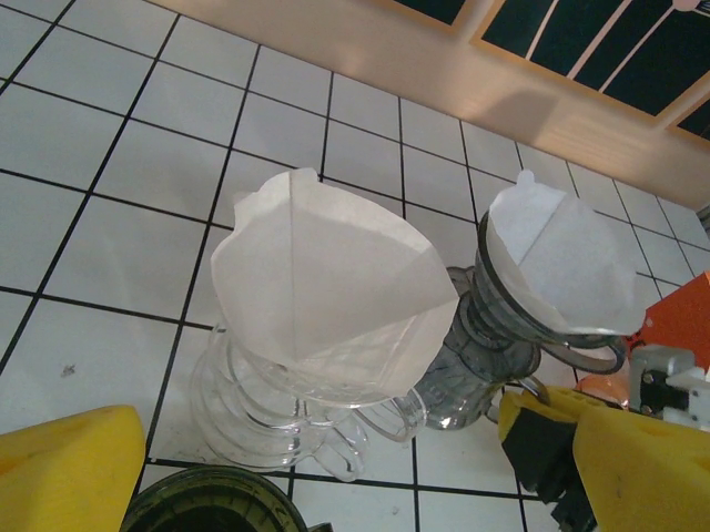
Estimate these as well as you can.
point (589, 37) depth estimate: 21.6 inches
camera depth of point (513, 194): 10.7 inches
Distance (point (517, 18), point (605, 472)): 23.1 inches
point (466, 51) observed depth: 22.3 inches
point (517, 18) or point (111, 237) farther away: Point (517, 18)
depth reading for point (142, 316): 13.0 inches
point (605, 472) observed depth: 3.3 inches
